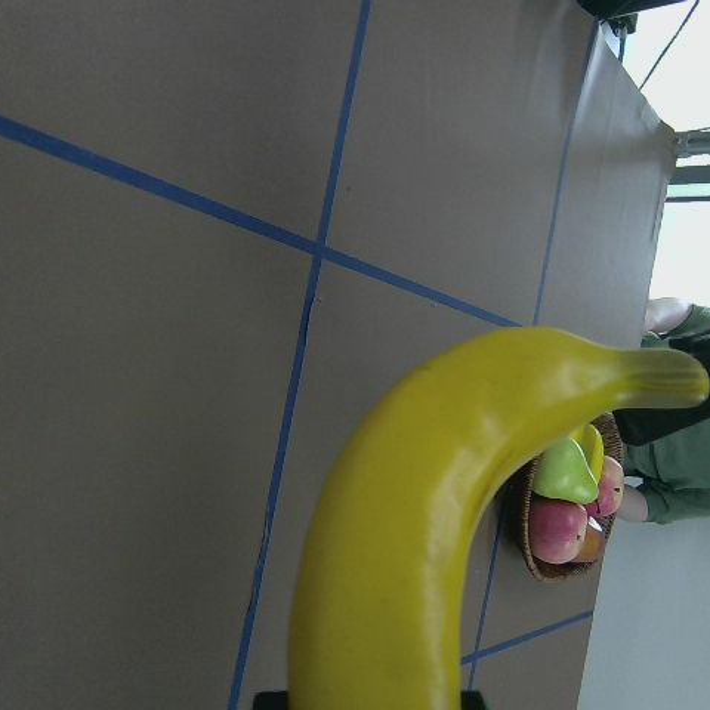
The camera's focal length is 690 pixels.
Numbering the items starting from the image's right edge, which gets number 1, the banana or the apple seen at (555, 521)?
Answer: the apple
If an object at the centre and the apple were listed from right to left, would the apple be listed before or after the centre object?
Answer: before
If depth keying removed only the more distant of the banana and the apple, would the apple disappear from the picture?
Answer: yes
